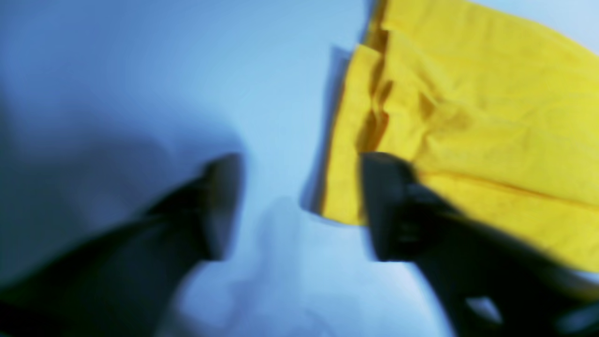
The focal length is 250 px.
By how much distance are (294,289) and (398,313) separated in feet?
0.246

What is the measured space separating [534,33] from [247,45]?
0.245 meters

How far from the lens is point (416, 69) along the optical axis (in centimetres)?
20.1

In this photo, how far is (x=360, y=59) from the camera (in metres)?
0.201

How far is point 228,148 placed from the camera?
18.8cm

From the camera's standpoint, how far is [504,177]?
7.72 inches

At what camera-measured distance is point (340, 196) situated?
186mm

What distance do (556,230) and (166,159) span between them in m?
0.303

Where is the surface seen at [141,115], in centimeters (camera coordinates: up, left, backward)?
(4.2, 12.2, -19.0)

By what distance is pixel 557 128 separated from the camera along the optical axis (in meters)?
0.206

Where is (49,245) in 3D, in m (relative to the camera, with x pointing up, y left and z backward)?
(-0.051, 0.175, -0.172)

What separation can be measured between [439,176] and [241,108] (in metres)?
0.159

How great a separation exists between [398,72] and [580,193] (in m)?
0.175

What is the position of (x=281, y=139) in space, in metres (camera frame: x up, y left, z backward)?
(0.024, 0.017, -0.192)

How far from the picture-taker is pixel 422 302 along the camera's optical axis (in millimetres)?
179

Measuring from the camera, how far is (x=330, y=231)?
183 mm

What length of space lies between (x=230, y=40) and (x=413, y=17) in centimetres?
15.2

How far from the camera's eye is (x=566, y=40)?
21.6cm
